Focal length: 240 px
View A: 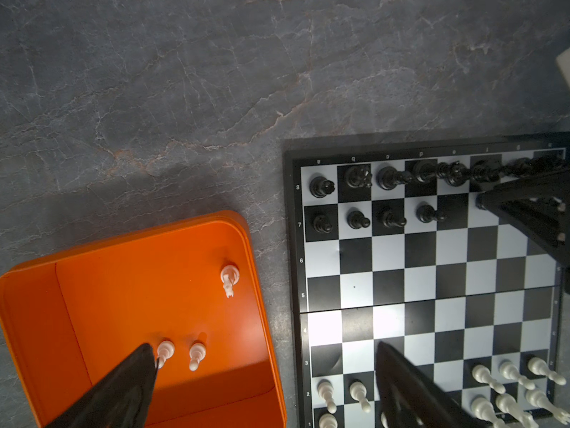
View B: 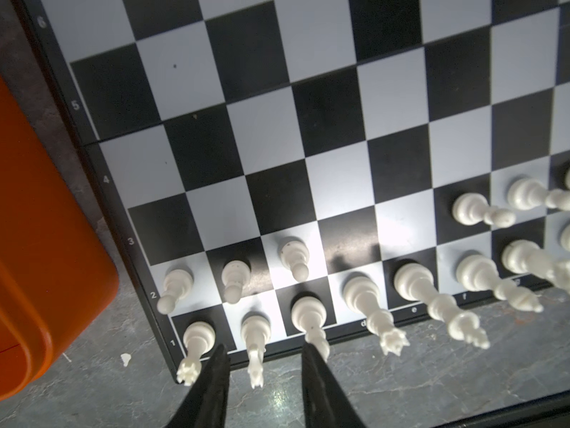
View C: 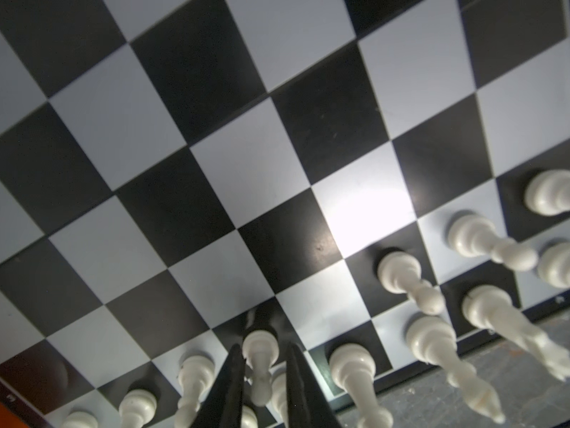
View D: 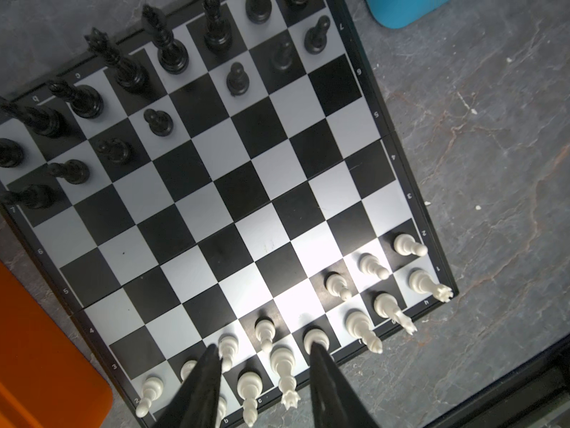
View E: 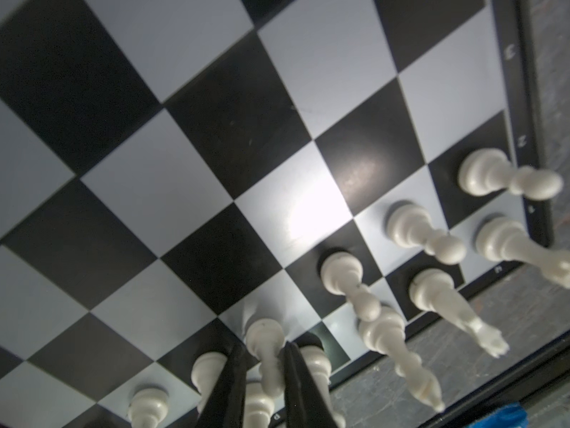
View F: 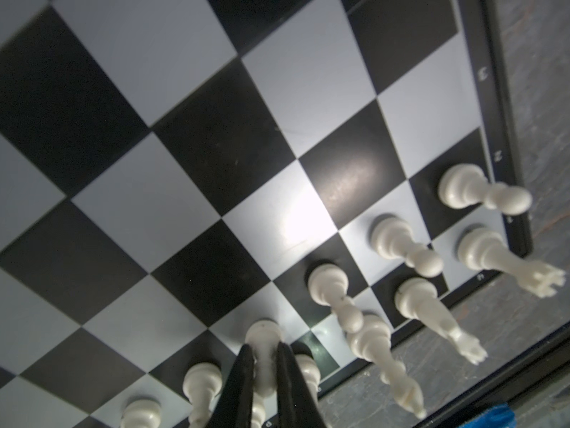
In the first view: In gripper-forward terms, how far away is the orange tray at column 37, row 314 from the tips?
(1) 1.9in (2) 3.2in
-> 2
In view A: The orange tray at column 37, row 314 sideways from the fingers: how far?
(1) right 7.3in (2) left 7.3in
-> 2
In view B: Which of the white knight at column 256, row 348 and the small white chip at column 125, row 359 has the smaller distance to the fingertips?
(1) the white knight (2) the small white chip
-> 1
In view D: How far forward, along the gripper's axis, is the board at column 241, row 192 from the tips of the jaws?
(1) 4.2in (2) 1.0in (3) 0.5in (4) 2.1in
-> 1
